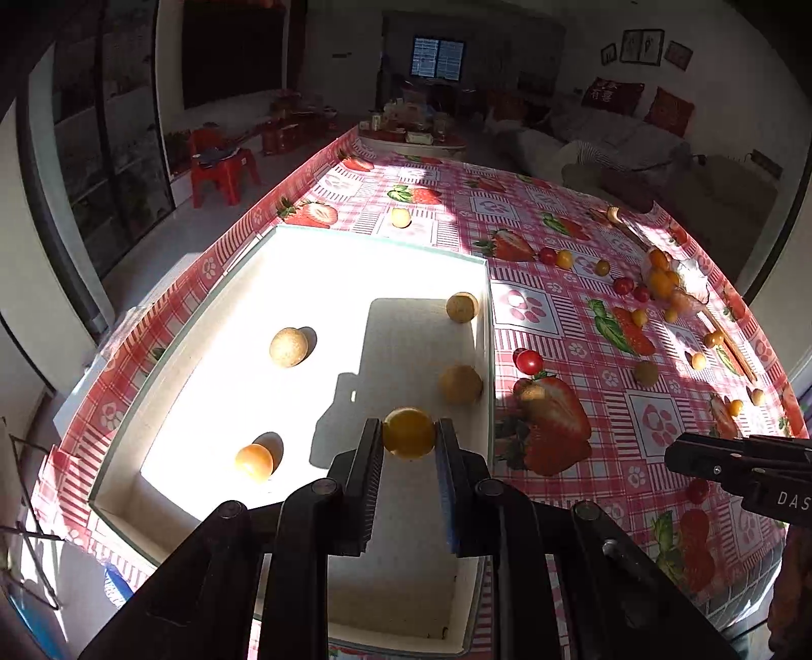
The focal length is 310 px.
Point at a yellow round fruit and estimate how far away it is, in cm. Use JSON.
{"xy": [409, 433], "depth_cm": 11.2}
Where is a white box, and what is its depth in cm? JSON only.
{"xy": [153, 386], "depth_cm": 14.8}
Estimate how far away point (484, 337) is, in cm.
21.9
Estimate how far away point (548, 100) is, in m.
2.62
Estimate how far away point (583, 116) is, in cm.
198.0
